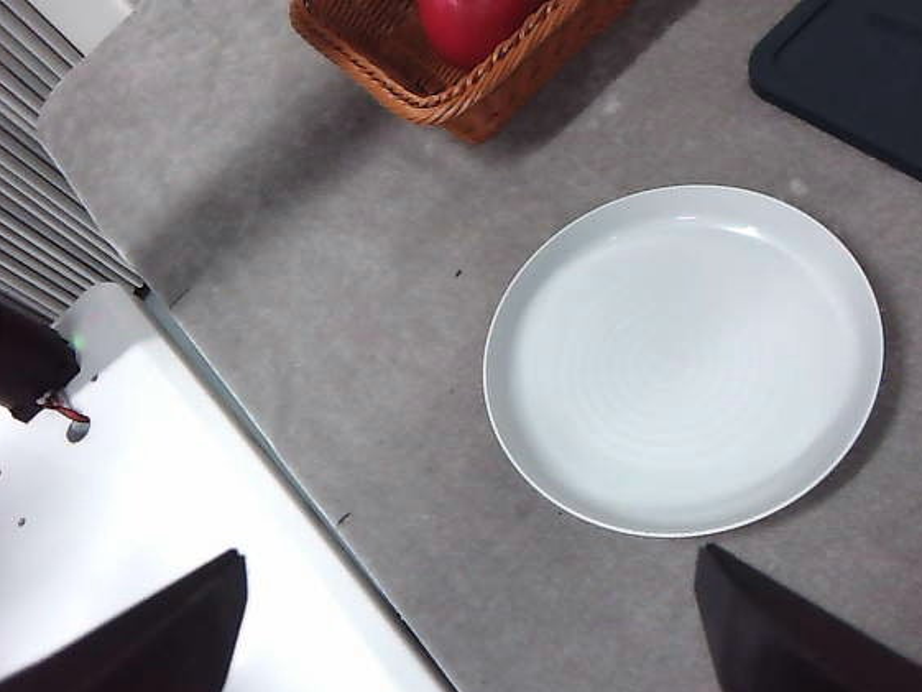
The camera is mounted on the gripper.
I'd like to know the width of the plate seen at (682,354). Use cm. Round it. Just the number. 18
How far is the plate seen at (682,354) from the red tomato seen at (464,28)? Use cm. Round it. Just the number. 24
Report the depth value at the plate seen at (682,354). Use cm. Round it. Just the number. 37
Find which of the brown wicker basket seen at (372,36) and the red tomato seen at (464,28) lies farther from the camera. brown wicker basket
